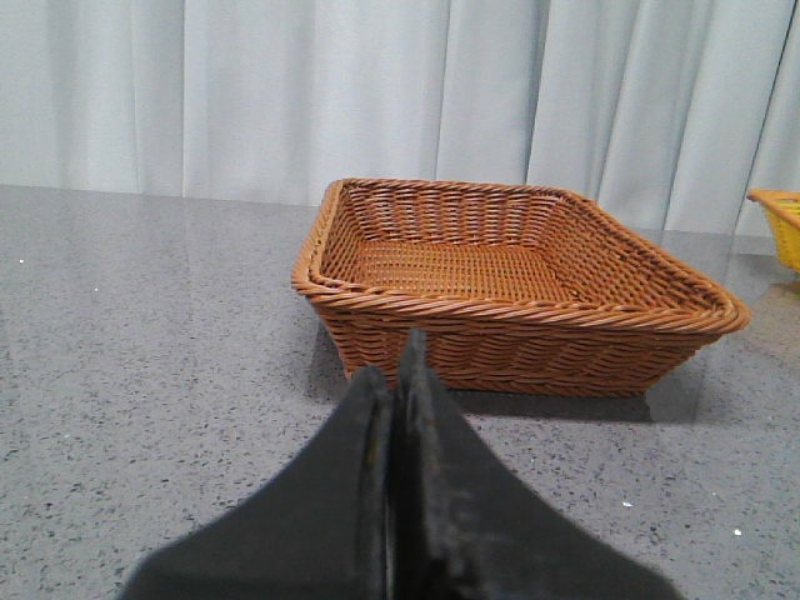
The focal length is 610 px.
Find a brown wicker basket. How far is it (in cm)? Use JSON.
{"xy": [513, 313], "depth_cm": 29.8}
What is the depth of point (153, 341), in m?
0.386
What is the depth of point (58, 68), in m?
0.725
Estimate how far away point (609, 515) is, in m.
0.260
